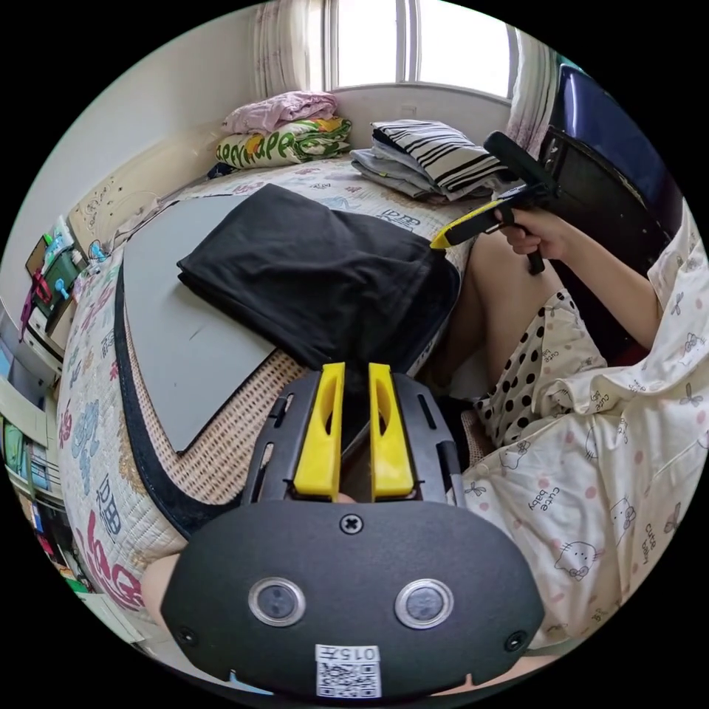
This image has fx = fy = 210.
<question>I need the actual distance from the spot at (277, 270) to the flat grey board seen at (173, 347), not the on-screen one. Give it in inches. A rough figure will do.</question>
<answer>My estimate is 8 in.</answer>
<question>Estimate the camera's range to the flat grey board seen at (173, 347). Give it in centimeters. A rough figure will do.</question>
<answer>Somewhere near 25 cm.</answer>
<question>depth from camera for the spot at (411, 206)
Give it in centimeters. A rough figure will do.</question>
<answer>Maybe 52 cm.</answer>
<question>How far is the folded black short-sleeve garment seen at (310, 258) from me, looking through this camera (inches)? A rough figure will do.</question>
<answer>Maybe 12 in.</answer>
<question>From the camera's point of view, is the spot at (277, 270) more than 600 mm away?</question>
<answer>no</answer>
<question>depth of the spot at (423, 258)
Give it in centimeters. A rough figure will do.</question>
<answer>Looks like 34 cm.</answer>
